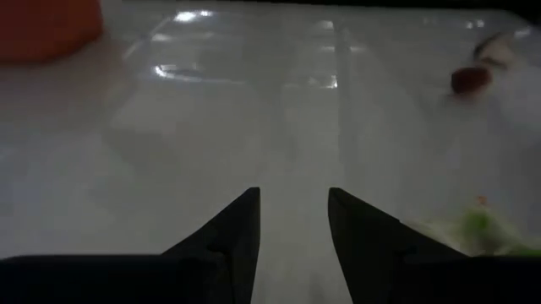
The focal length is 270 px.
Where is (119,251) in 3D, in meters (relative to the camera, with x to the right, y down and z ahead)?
(-0.081, 0.051, 0.144)

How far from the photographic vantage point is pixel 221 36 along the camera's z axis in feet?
1.109

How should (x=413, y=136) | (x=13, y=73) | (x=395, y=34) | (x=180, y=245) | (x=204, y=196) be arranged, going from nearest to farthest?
1. (x=180, y=245)
2. (x=204, y=196)
3. (x=413, y=136)
4. (x=13, y=73)
5. (x=395, y=34)

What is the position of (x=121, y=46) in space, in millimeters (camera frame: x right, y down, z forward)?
(-177, -127, 318)

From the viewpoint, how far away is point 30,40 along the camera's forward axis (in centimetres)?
25.8

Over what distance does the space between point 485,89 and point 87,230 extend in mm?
324

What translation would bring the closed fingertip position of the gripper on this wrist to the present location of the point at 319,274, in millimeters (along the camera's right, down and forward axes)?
(14, 41, 26)

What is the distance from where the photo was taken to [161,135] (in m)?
0.209

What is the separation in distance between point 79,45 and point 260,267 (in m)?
0.320

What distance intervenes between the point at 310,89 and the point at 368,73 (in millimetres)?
67

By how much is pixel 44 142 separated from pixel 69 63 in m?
0.130

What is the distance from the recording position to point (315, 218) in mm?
157

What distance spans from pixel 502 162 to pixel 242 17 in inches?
13.70

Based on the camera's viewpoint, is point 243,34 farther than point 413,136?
Yes

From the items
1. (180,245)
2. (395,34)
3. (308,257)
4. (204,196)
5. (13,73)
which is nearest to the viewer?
(180,245)

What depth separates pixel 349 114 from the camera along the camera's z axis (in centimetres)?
22.3

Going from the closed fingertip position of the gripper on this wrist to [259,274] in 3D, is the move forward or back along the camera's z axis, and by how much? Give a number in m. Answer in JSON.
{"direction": "forward", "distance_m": 0.026}

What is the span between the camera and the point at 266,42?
326 millimetres

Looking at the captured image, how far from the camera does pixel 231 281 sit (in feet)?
0.193

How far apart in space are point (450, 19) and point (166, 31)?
0.382m

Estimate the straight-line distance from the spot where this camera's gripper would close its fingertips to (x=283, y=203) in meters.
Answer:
0.057

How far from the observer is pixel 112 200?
6.56 inches

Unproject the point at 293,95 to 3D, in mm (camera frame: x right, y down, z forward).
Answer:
(19, -52, 244)

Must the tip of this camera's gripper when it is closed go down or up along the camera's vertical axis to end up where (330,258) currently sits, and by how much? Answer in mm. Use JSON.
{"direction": "down", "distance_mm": 35}

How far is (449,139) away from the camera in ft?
0.650

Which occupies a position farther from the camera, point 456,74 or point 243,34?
point 243,34

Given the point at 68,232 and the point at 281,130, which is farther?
the point at 281,130
